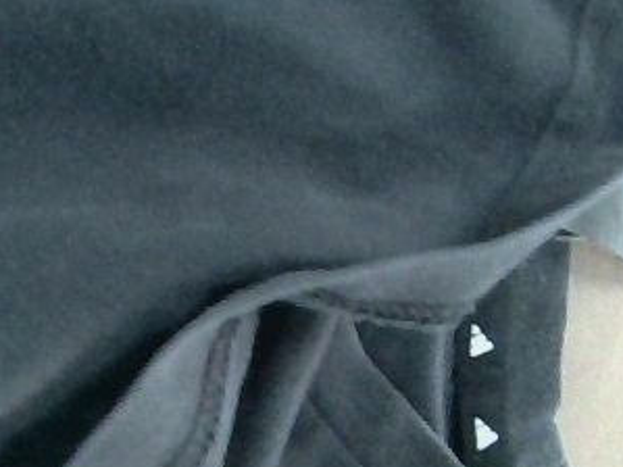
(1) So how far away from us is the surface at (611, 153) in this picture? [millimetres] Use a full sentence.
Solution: From where the picture was taken, the surface at (611, 153) is about 183mm away.
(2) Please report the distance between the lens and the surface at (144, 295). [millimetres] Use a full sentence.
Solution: The photo places the surface at (144, 295) at a depth of 146mm.
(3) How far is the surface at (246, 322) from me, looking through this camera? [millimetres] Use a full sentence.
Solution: The surface at (246, 322) appears at a camera distance of 153mm.
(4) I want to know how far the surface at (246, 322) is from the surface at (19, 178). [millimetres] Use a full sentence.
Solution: The actual distance between the surface at (246, 322) and the surface at (19, 178) is close to 41mm.
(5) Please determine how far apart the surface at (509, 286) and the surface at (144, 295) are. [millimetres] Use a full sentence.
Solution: The distance of the surface at (509, 286) from the surface at (144, 295) is about 77mm.
